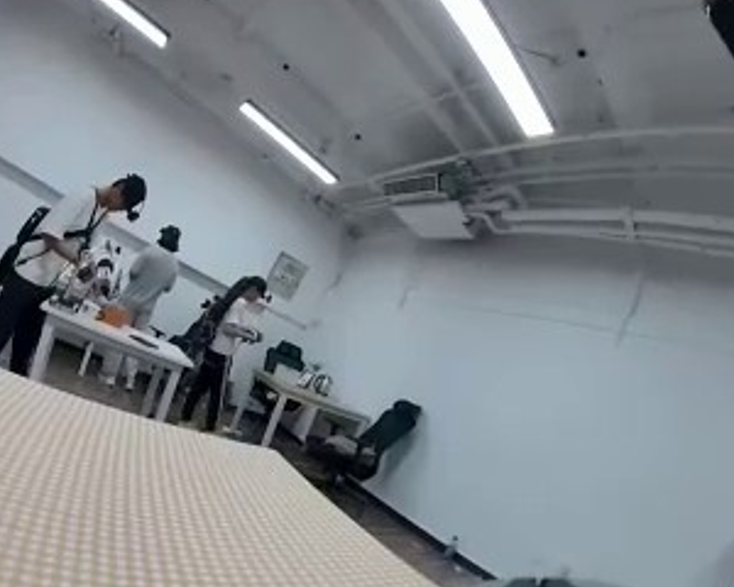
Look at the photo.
Of the point at (182, 414) and the point at (656, 436), which has the smaller depth? Answer: The point at (656, 436)
Of the point at (656, 585) and the point at (297, 541), which has the smaller depth? Answer: The point at (297, 541)
Of the point at (620, 363) and the point at (463, 434), which has the smaller depth? Answer: The point at (620, 363)
